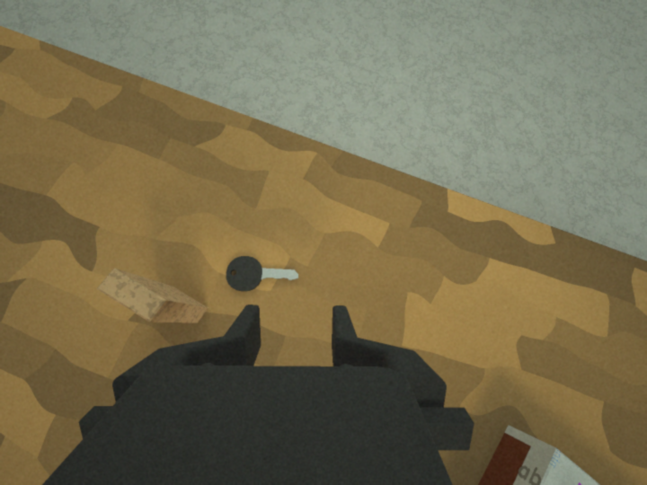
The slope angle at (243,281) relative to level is 0°.
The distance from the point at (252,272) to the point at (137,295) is 0.073 m.
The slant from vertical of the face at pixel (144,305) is 90°.
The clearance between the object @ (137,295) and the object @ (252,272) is 0.019 m.
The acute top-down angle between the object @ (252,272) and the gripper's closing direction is 7°.
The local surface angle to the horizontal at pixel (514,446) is 90°.
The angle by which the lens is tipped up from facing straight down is 17°.
